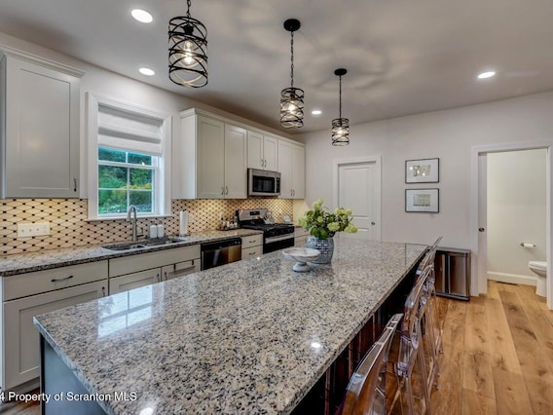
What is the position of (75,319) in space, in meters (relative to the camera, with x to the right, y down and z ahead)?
(-0.81, 0.45, 1.11)

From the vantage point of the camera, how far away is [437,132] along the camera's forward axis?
162 inches

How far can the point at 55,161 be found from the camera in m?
2.29

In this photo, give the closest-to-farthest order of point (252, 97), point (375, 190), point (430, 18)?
point (430, 18), point (252, 97), point (375, 190)

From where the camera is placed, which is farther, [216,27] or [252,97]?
[252,97]

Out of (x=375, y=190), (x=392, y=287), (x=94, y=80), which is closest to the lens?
(x=392, y=287)

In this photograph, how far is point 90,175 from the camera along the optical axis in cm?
276

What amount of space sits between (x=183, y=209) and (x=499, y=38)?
371 centimetres

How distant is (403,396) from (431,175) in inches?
127

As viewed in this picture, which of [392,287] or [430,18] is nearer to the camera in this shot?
[392,287]

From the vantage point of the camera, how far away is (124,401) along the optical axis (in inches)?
24.9

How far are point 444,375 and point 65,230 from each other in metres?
3.53

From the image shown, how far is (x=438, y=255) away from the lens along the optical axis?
3.89 m

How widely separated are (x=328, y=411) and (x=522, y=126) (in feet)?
14.0

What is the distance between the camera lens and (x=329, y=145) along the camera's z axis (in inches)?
204

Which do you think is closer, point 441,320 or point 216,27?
point 216,27

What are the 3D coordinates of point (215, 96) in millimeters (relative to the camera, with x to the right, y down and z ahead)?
(-819, -1491, 3682)

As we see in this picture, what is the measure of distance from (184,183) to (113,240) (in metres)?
1.05

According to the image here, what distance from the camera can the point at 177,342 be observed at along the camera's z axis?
904 mm

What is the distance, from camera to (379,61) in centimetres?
269

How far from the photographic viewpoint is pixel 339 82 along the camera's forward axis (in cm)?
316

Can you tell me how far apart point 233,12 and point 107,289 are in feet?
7.97

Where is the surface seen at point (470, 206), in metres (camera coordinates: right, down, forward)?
(2.78, -0.02, 3.85)
